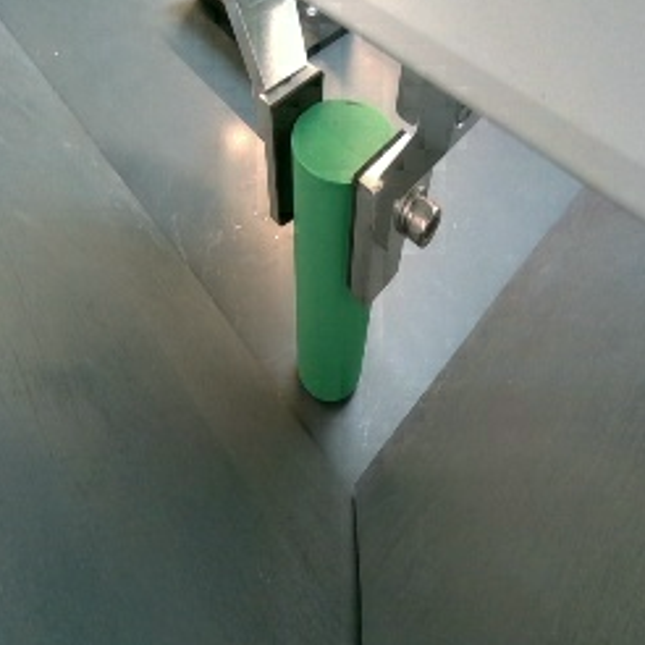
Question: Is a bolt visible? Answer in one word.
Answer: Yes

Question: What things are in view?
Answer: A green cylinder, two metal gripper fingers, a bolt and grey metal-looking panels are in view.

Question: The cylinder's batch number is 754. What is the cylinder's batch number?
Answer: The cylinder's batch number is 754.

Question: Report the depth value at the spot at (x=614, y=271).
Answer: It's about 18.7 cm away.

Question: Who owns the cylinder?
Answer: Can't tell from the photo.

